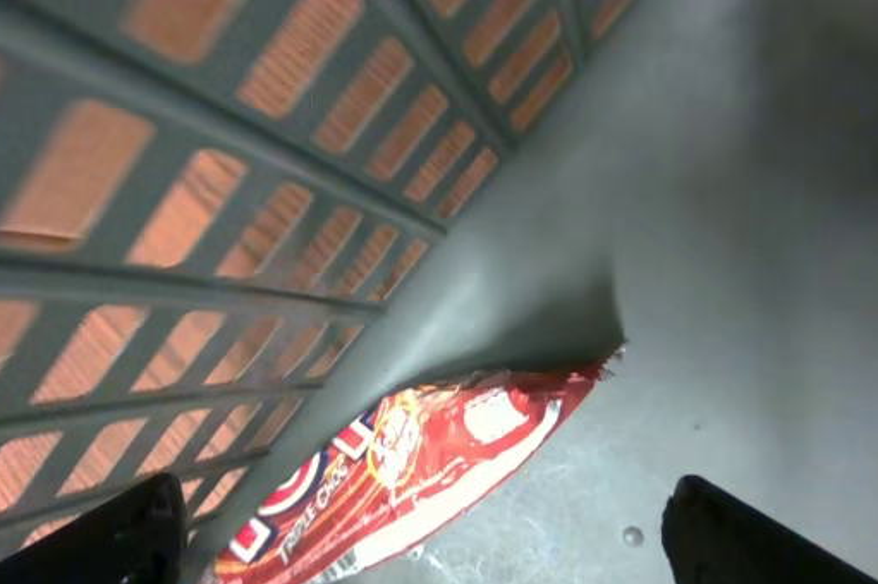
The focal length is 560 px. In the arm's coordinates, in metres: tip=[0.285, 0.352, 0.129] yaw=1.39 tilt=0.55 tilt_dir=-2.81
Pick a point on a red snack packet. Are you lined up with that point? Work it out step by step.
Red snack packet: at (425, 454)
Spot straight below the gripper: (490, 429)
Gap right in the image ≈ -0.025 m
Gap up in the image ≈ -0.014 m
Image right, in the arm's axes = (cos(yaw), sin(yaw)) = (cos(1.39), sin(1.39)) = (0.180, 0.984)
Image up, in the arm's axes = (-sin(yaw), cos(yaw)) = (-0.984, 0.180)
Move = gap right × image right + gap up × image up = -0.025 × (0.180, 0.984) + (-0.014) × (-0.984, 0.180) = (0.009, -0.027) m
Goal = tip + move = (0.285, 0.352) + (0.009, -0.027) = (0.294, 0.325) m
Distance to move = √(0.009² + (-0.027)²) = 0.028 m
Lined up (within 0.02 m)? 0.028 ≥ 0.02, so no
